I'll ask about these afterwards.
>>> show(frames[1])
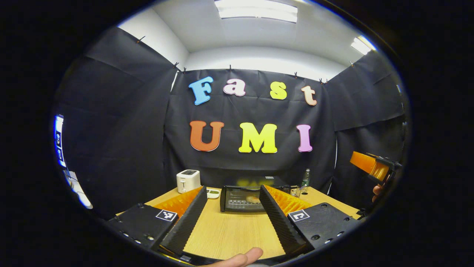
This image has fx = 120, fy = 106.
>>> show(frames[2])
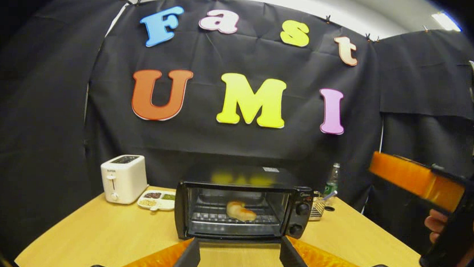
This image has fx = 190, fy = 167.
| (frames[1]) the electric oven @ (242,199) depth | 464 mm |
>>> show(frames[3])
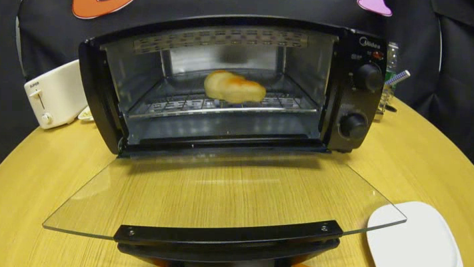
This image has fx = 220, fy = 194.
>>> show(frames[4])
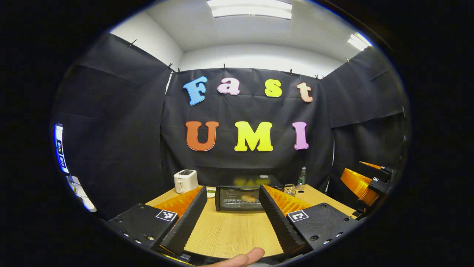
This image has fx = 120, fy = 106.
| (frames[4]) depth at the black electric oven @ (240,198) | 481 mm |
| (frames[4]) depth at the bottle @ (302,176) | 697 mm |
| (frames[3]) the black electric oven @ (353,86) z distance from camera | 188 mm |
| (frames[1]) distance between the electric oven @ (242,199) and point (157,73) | 1217 mm |
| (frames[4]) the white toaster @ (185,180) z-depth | 630 mm |
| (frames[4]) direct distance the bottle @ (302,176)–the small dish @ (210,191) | 650 mm |
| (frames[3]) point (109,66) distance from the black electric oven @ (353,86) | 252 mm |
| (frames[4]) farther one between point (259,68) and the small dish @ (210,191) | Point (259,68) |
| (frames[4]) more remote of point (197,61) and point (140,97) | Point (197,61) |
